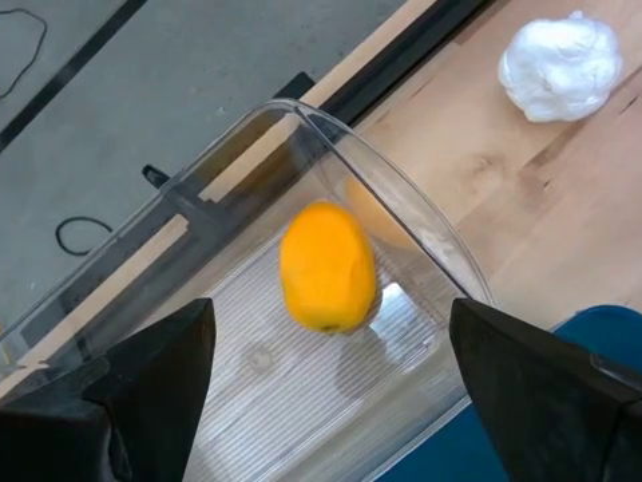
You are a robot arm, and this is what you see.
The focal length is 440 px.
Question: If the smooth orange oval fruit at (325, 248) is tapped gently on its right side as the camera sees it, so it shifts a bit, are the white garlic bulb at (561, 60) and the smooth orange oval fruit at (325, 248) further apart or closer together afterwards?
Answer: Further apart.

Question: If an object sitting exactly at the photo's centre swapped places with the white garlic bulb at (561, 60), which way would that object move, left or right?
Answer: Right.

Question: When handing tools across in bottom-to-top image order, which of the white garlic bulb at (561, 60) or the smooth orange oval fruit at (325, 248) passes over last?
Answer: The white garlic bulb.

